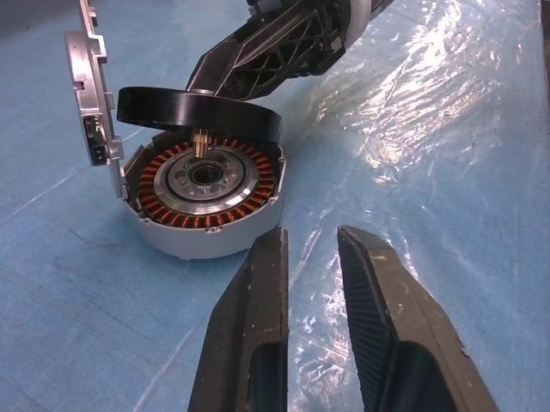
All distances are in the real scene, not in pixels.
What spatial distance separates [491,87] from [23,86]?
0.447 metres

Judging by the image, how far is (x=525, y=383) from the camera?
14.8cm

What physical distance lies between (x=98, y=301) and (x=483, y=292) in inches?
7.90

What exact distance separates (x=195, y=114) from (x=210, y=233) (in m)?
0.056

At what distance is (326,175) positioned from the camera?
0.235 m

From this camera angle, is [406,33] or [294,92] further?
[406,33]

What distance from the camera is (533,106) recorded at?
294 millimetres

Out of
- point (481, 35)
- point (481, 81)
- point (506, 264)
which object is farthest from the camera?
point (481, 35)

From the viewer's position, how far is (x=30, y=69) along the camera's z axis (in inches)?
13.53

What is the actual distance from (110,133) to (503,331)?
0.200 meters

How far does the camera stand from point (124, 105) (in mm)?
149

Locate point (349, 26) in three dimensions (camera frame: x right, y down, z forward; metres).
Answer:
(0.042, -0.106, 0.194)

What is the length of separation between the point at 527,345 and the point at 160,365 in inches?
6.76

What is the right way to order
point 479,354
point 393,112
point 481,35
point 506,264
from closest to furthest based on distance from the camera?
point 479,354 < point 506,264 < point 393,112 < point 481,35

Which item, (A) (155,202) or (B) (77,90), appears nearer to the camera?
(B) (77,90)

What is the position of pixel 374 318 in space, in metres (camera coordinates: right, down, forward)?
(0.020, 0.023, 0.069)

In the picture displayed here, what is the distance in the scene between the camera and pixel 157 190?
180mm

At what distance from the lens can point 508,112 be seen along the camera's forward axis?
288 millimetres

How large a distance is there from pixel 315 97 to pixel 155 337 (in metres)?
0.234

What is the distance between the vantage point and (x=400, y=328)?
6.3cm

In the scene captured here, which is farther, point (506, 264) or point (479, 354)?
point (506, 264)

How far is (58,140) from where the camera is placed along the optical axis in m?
0.263

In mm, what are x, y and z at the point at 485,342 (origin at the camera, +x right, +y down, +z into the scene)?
(100, 64, 159)
